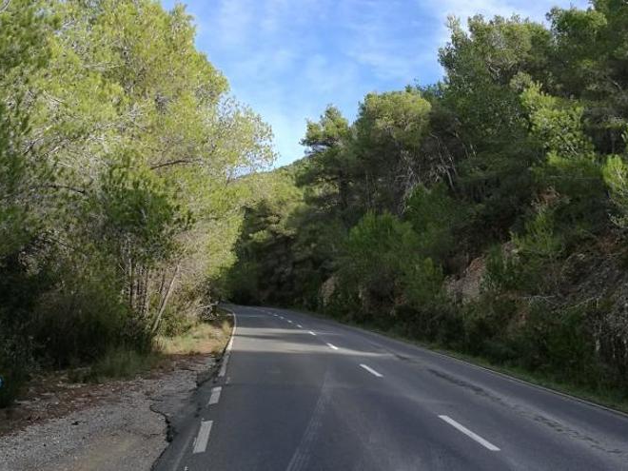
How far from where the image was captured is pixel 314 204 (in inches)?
2123

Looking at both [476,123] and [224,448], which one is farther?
[476,123]

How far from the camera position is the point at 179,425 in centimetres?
846

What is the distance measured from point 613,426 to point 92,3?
1438 centimetres

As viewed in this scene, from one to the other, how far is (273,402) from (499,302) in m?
13.1

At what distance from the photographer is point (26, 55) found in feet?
26.2

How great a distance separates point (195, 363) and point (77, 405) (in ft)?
20.5

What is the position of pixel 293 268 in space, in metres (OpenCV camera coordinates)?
(-2.33, 3.87, 67.16)

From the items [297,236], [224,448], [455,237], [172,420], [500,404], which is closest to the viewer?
[224,448]

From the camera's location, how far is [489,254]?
74.5ft

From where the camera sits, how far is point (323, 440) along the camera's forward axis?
7495 mm

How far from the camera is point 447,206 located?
31447 millimetres

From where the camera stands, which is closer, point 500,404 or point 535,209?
point 500,404

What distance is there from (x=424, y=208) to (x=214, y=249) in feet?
56.9

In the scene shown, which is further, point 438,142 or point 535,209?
point 438,142

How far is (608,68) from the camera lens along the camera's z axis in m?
19.4

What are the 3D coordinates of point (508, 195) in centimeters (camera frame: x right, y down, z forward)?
(886, -182, 2562)

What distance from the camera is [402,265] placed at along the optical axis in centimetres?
3051

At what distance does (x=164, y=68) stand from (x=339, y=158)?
2997cm

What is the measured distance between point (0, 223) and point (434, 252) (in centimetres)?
2620

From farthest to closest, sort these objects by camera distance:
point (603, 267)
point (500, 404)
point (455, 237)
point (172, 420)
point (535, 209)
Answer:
1. point (455, 237)
2. point (535, 209)
3. point (603, 267)
4. point (500, 404)
5. point (172, 420)

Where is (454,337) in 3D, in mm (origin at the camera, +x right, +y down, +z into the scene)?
(6101, 4426, 24603)

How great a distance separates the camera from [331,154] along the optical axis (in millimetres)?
47988
